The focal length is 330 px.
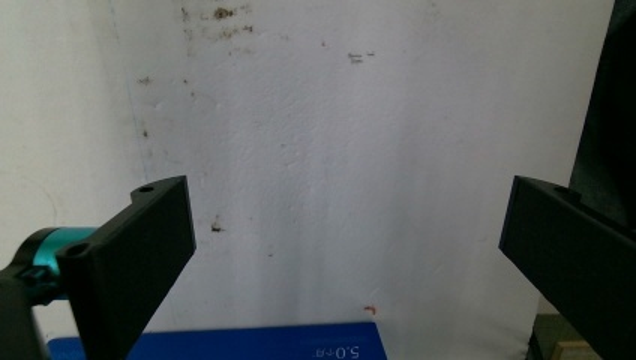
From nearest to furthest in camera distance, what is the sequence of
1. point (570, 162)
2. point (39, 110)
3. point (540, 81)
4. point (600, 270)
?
point (600, 270) → point (39, 110) → point (540, 81) → point (570, 162)

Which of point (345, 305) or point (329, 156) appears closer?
point (329, 156)

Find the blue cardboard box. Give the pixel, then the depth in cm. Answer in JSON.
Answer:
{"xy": [224, 344], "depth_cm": 24.0}

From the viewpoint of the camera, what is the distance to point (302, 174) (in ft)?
0.719

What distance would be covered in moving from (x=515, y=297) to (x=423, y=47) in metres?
0.217

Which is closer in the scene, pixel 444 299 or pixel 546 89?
pixel 546 89

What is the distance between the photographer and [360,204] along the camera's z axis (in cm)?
23.0

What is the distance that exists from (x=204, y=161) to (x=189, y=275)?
87 millimetres

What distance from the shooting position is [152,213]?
0.240ft

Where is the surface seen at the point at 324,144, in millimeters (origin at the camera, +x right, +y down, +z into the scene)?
(4, -23, 214)

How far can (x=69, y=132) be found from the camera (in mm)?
197

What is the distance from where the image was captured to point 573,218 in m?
0.074

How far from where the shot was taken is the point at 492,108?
0.711 ft

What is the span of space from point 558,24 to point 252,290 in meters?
0.273

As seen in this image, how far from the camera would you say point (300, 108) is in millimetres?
205

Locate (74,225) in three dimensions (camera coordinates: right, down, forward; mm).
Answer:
(-163, 31, 216)

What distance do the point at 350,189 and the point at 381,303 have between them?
10.2cm

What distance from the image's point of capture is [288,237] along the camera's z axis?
233 millimetres
